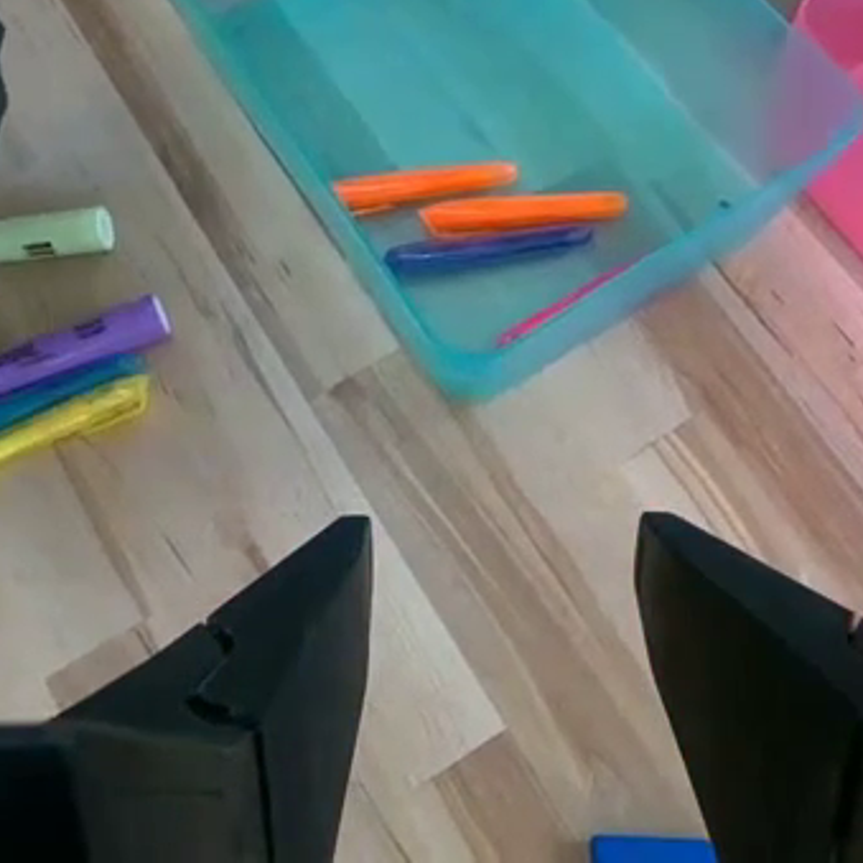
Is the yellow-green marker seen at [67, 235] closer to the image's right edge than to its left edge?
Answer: No.
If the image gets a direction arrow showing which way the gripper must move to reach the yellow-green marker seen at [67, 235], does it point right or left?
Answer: Left.
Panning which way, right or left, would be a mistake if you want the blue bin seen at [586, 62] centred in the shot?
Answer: Left.
